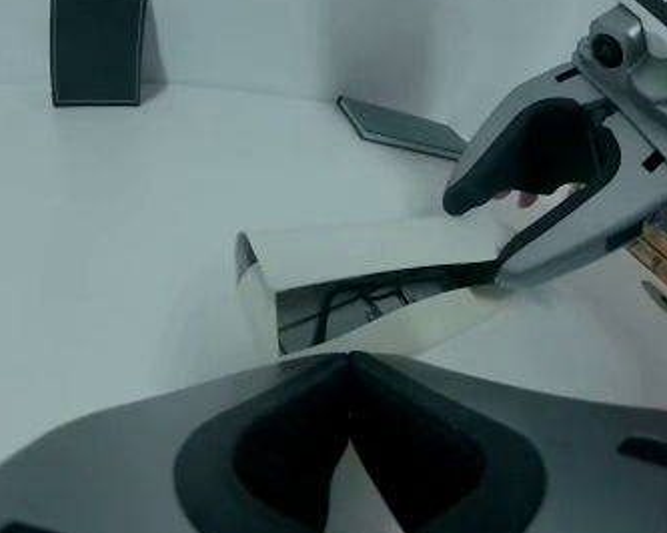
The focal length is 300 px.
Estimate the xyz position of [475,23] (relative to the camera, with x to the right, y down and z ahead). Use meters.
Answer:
(0.279, -0.466, 0.434)

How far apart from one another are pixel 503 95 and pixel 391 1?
42.5 cm

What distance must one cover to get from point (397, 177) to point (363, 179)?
0.047m

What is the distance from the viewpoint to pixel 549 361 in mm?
175

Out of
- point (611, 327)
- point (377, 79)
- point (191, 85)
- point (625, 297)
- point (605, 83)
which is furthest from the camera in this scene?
point (377, 79)

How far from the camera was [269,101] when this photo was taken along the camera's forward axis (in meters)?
0.363

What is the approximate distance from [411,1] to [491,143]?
41.5 cm

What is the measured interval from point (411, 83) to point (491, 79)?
0.251 m

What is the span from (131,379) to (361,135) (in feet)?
1.132

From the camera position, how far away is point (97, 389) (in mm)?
98

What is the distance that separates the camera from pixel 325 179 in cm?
25.6

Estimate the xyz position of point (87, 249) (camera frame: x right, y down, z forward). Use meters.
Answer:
(-0.128, -0.004, 0.135)

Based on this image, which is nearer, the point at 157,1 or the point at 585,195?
the point at 585,195

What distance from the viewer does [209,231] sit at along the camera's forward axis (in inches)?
6.79

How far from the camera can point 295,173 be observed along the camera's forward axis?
0.811ft

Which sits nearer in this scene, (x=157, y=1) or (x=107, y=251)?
(x=107, y=251)

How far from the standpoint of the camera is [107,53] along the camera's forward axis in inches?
7.84

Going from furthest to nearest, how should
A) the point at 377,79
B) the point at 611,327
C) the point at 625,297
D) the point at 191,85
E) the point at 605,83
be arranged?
the point at 377,79 > the point at 191,85 > the point at 625,297 > the point at 611,327 > the point at 605,83

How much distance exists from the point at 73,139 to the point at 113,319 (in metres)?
0.182

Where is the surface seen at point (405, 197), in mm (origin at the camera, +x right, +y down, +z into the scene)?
(68, -64, 275)

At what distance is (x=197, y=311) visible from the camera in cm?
13.6

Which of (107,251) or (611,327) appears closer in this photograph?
(107,251)

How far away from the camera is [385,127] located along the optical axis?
15.13 inches
